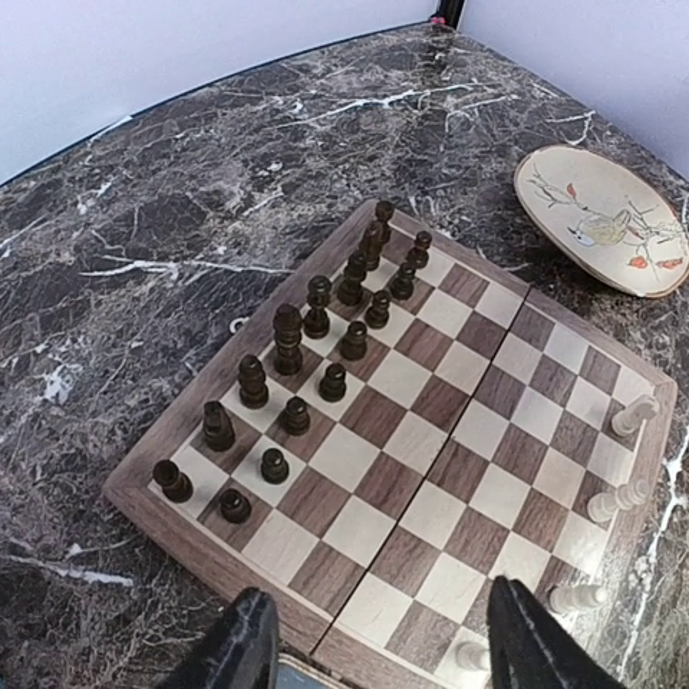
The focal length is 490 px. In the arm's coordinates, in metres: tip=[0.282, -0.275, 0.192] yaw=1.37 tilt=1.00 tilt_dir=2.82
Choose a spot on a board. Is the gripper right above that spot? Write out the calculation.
Board: at (465, 448)
Where the gripper would land: (329, 619)
Error right in the picture ~ 0.077 m
Error up in the picture ~ 0.097 m
Picture right, in the arm's axes = (cos(yaw), sin(yaw)) = (cos(1.37), sin(1.37)) = (0.199, 0.980)
Picture up, in the arm's axes = (-sin(yaw), cos(yaw)) = (-0.980, 0.199)
Move = error right * picture right + error up * picture up = 0.077 * (0.199, 0.980) + 0.097 * (-0.980, 0.199) = (-0.080, 0.095) m
Target = tip + move = (0.282, -0.275) + (-0.080, 0.095) = (0.202, -0.180) m
Distance to move = sqrt((-0.080)**2 + 0.095**2) = 0.124 m
Lined up (within 0.02 m)? 0.124 >= 0.02, so no
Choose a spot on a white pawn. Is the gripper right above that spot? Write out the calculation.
White pawn: at (645, 408)
Where the gripper would land: (329, 619)
Error right in the picture ~ 0.191 m
Error up in the picture ~ 0.110 m
Picture right, in the arm's axes = (cos(yaw), sin(yaw)) = (cos(1.37), sin(1.37)) = (0.199, 0.980)
Picture up, in the arm's axes = (-sin(yaw), cos(yaw)) = (-0.980, 0.199)
Move = error right * picture right + error up * picture up = 0.191 * (0.199, 0.980) + 0.110 * (-0.980, 0.199) = (-0.070, 0.209) m
Target = tip + move = (0.282, -0.275) + (-0.070, 0.209) = (0.212, -0.066) m
Distance to move = sqrt((-0.070)**2 + 0.209**2) = 0.220 m
Lined up (within 0.02 m)? 0.220 >= 0.02, so no
